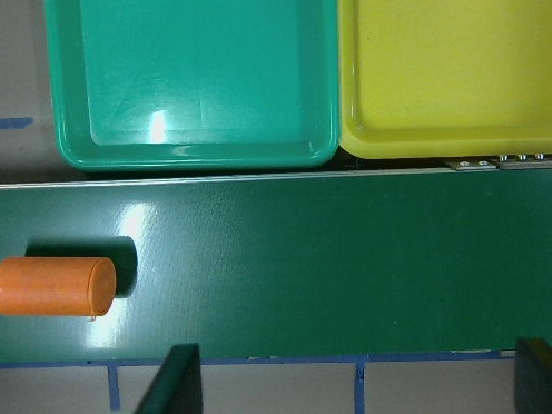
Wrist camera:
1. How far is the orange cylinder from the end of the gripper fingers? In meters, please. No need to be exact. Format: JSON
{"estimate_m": 0.34}
